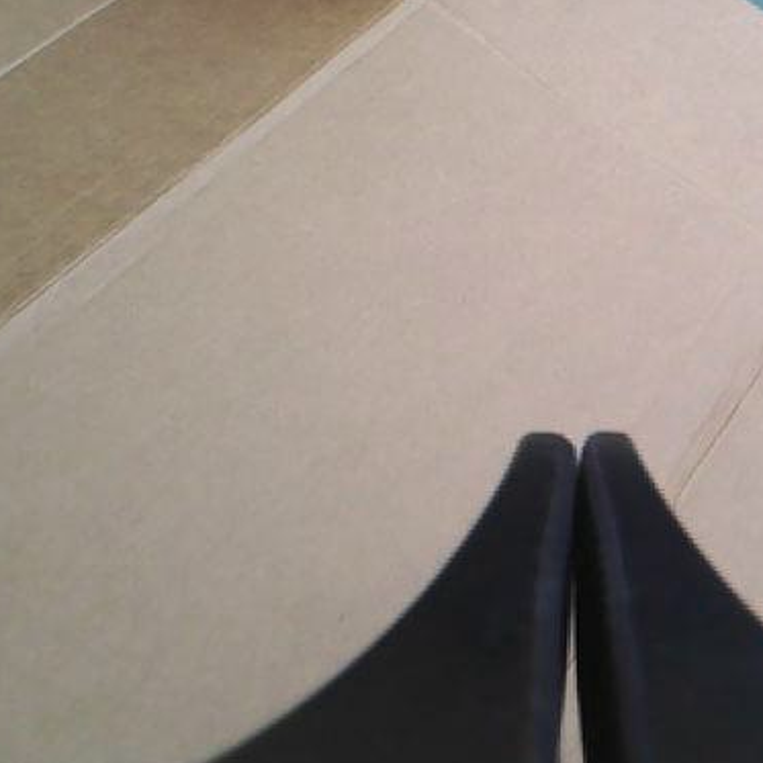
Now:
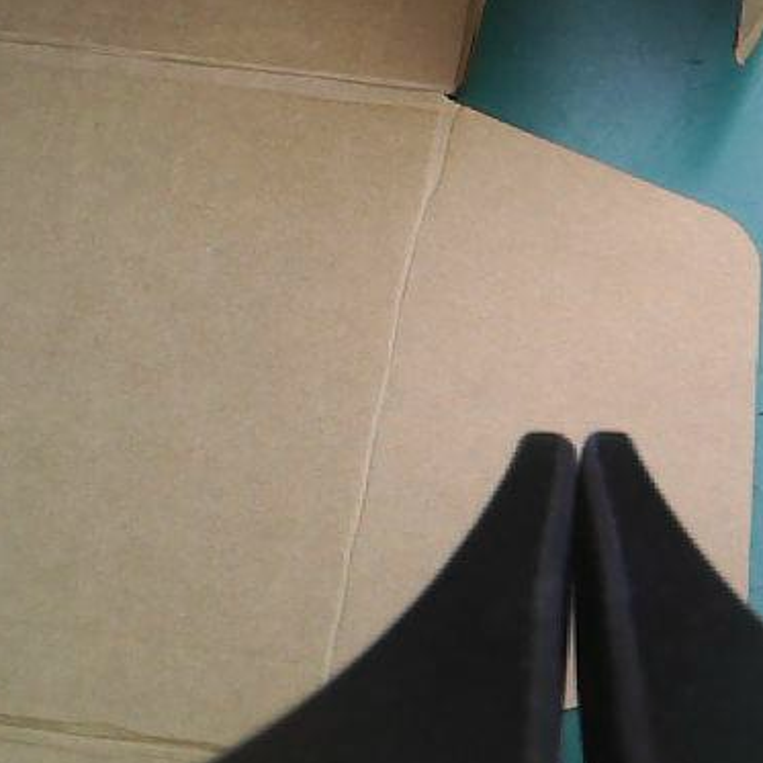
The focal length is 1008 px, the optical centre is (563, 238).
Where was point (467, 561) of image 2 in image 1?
on the gripper
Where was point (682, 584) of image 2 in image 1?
on the gripper
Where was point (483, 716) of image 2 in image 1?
on the gripper
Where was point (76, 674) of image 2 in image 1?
out of view
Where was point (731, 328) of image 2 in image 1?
out of view
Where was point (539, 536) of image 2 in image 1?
on the gripper
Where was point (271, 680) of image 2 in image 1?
out of view
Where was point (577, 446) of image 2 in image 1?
on the gripper
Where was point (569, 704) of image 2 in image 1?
on the gripper
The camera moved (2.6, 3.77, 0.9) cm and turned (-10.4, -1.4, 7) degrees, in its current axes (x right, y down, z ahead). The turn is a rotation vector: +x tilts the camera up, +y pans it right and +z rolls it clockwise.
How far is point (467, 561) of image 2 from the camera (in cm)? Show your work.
In image 1: it moves with the camera, so can't triangulate
Estimated depth ≈ 8.9 cm
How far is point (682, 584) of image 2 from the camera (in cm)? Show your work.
In image 1: it moves with the camera, so can't triangulate
Estimated depth ≈ 8.5 cm
